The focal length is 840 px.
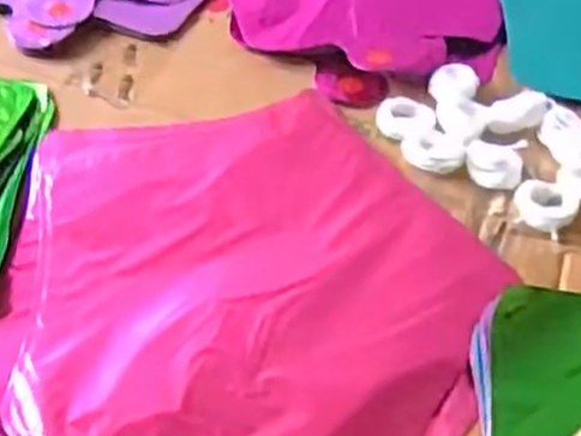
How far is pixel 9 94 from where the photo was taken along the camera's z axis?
492 millimetres

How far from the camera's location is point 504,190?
1.536ft

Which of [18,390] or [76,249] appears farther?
[76,249]

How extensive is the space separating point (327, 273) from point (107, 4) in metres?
0.257

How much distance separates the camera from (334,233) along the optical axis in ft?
1.441

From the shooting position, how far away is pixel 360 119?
495 millimetres

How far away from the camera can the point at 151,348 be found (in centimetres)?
38.4

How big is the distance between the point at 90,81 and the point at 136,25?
57 mm

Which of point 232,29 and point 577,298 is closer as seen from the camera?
point 577,298

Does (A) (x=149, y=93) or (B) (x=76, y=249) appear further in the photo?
(A) (x=149, y=93)

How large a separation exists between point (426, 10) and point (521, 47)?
0.066 m

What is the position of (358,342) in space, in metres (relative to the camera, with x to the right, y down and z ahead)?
(0.031, 0.057, 0.400)

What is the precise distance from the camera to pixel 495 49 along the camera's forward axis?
54.4cm

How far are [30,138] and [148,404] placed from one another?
0.188 meters

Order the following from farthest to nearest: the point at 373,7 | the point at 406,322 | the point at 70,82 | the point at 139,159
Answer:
the point at 373,7
the point at 70,82
the point at 139,159
the point at 406,322

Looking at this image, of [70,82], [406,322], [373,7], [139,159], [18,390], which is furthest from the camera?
[373,7]

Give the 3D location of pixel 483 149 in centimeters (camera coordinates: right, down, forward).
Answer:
(10.3, -3.8, 46.8)

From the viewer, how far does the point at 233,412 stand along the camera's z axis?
37.0 cm

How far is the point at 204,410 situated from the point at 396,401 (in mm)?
86

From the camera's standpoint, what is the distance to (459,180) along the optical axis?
472mm

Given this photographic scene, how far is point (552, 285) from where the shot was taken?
430 mm

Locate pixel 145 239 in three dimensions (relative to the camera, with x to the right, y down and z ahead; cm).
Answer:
(-7.4, 1.1, 42.5)

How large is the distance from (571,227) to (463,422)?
12.6cm
